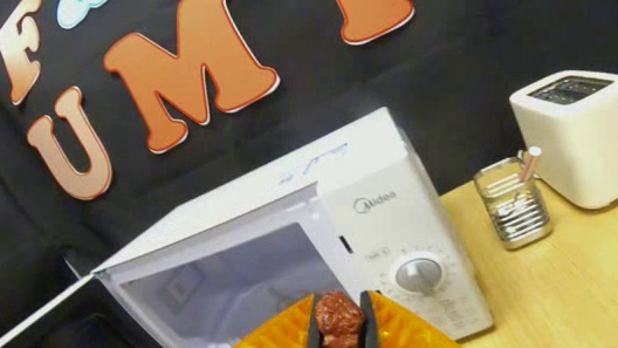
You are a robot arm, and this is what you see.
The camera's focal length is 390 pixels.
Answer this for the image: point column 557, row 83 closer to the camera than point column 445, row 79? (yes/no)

yes

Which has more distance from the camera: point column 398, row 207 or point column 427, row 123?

point column 427, row 123

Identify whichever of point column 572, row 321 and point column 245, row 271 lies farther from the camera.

point column 245, row 271

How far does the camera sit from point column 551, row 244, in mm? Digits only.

390

